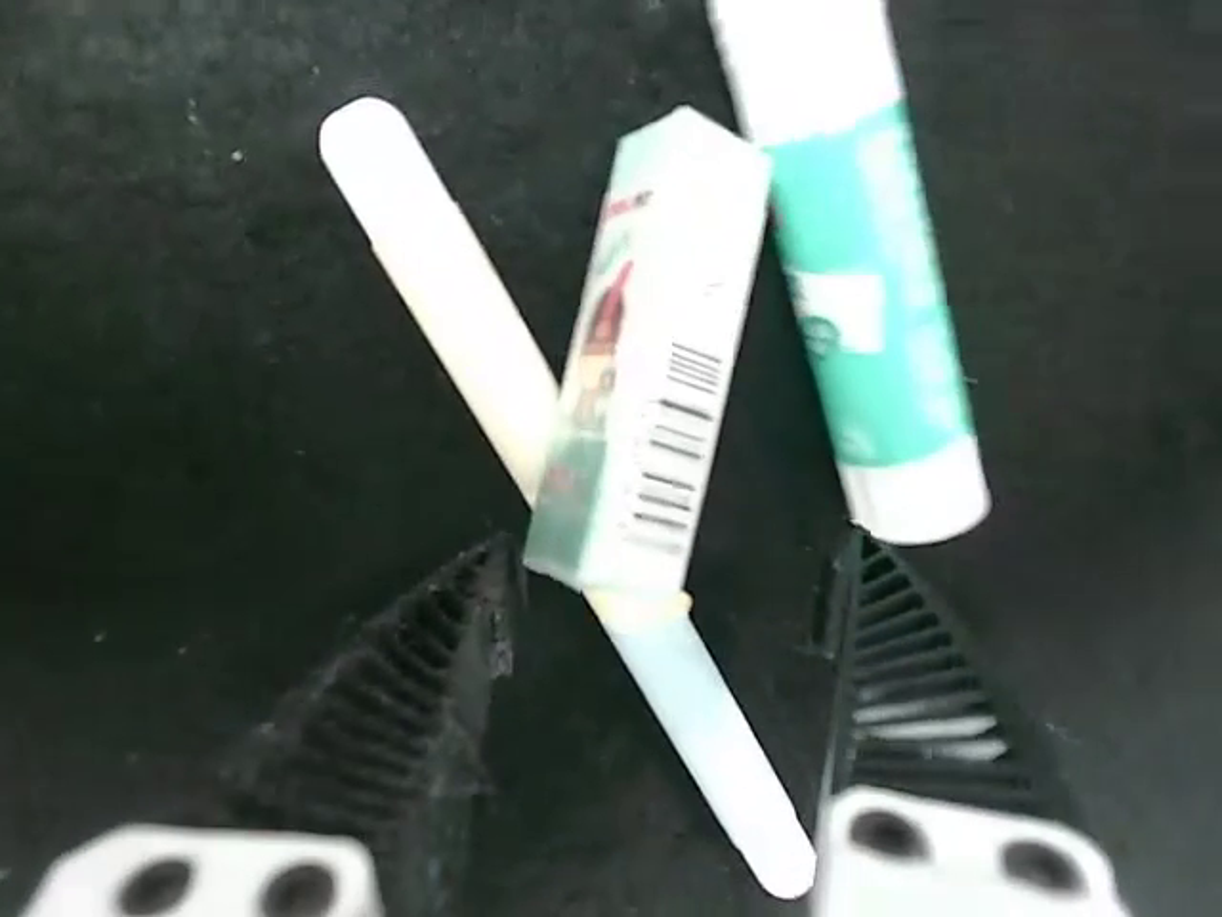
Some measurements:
longest dimension the small printed box
A. 58 mm
B. 34 mm
C. 20 mm
D. 12 mm
A

In this picture, how far from the camera is the white pen?
A. 59 mm
B. 114 mm
B

distance from the small printed box seen at (650, 365) to the white pen seen at (449, 287)?
A. 142 mm
B. 308 mm
C. 30 mm
D. 65 mm
C

